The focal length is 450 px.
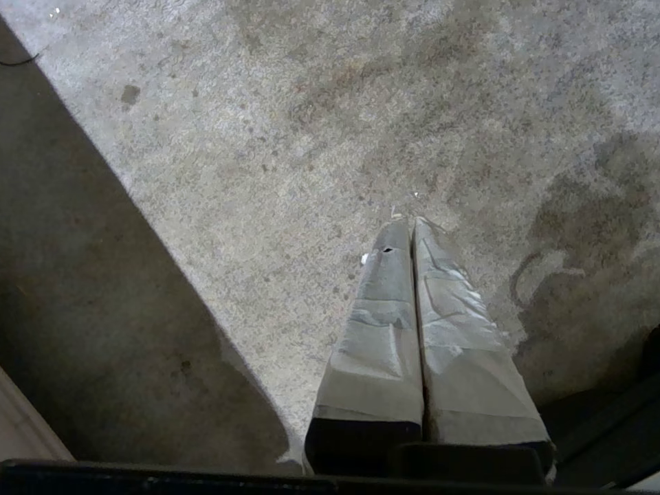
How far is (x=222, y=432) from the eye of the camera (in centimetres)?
57.8

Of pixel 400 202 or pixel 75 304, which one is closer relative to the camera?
pixel 400 202

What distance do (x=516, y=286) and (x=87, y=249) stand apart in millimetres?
515

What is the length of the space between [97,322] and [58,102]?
0.264 m

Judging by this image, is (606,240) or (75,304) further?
(75,304)

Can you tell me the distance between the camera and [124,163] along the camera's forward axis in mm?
536

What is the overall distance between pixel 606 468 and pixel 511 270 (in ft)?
0.795

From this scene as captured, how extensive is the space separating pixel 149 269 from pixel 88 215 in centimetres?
9.5

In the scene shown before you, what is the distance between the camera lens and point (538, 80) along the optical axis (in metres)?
0.465

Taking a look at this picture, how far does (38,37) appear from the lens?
1.722ft

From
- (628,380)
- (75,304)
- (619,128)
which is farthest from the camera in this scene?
(75,304)

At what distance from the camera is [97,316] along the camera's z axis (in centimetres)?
57.1

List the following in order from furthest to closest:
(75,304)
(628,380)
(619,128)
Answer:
(75,304)
(628,380)
(619,128)

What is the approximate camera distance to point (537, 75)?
0.465 meters

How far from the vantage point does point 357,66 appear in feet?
1.598

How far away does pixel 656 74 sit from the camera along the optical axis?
1.472ft

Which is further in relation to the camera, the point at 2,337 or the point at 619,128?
the point at 2,337

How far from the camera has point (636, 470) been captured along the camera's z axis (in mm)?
278

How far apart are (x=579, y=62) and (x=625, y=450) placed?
0.384 m

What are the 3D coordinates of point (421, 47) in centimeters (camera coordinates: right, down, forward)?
(9.9, -21.6, 47.6)

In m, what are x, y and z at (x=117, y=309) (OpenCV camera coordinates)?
(-0.260, 0.076, 0.566)

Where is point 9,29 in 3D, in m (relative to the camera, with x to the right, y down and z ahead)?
(-0.355, -0.243, 0.527)

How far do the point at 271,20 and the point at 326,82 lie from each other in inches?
3.45
